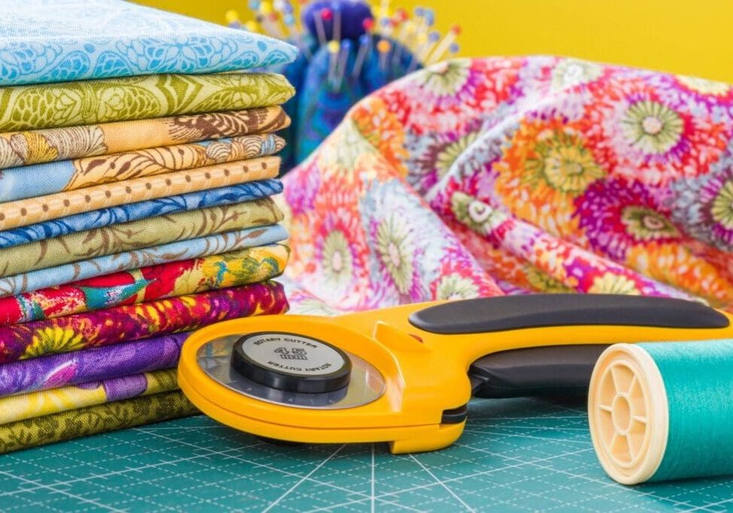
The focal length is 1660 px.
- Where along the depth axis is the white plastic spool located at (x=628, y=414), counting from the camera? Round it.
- about 38 centimeters
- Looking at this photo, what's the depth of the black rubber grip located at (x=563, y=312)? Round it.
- about 43 centimeters
